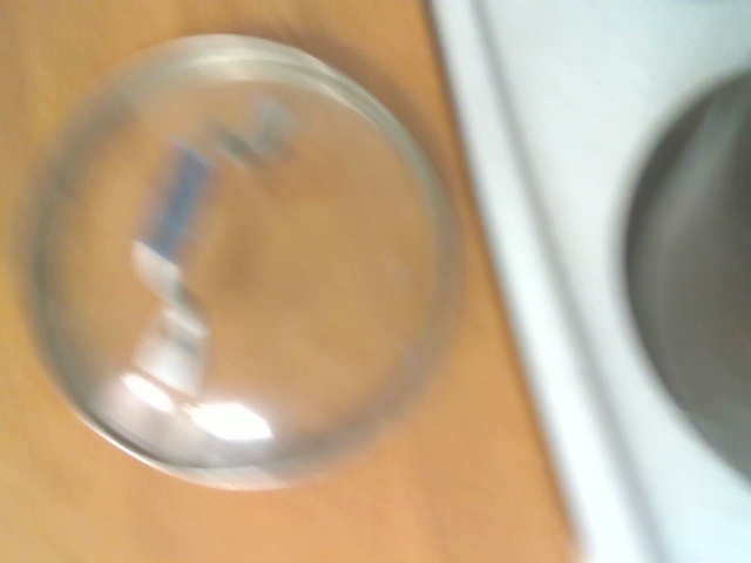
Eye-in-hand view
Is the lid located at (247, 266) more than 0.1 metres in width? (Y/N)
Y
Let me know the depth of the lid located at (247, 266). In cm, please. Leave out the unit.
28.8
